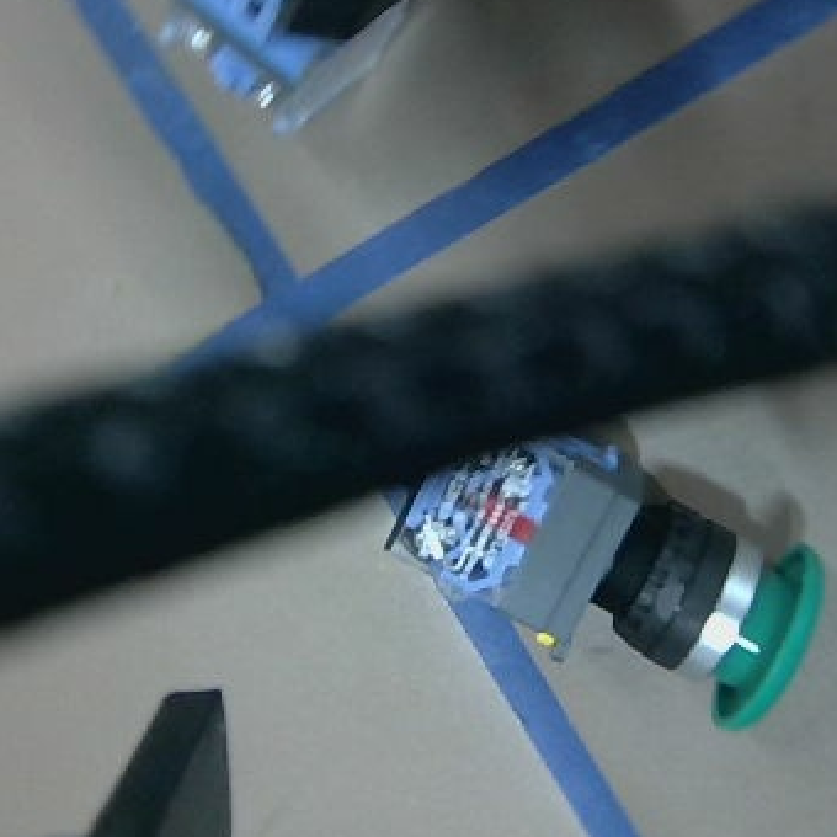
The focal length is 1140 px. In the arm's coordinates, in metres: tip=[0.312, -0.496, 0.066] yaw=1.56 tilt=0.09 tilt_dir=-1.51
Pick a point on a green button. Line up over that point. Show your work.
Green button: pixel (628, 567)
Where the gripper would land: (571, 580)
Error right in the image ≈ 0.011 m
Error up in the image ≈ 0.001 m
Image right, in the arm's axes = (cos(yaw), sin(yaw)) = (cos(1.56), sin(1.56)) = (0.011, 1.000)
Image up, in the arm's axes = (-sin(yaw), cos(yaw)) = (-1.000, 0.011)
Move = error right × image right + error up × image up = 0.011 × (0.011, 1.000) + 0.001 × (-1.000, 0.011) = (-0.001, 0.011) m
New position = tip + move = (0.312, -0.496) + (-0.001, 0.011) = (0.311, -0.485) m
Length of the move = √((-0.001)² + 0.011²) = 0.011 m
Lined up already (within 0.02 m)? 0.011 < 0.02, so yes
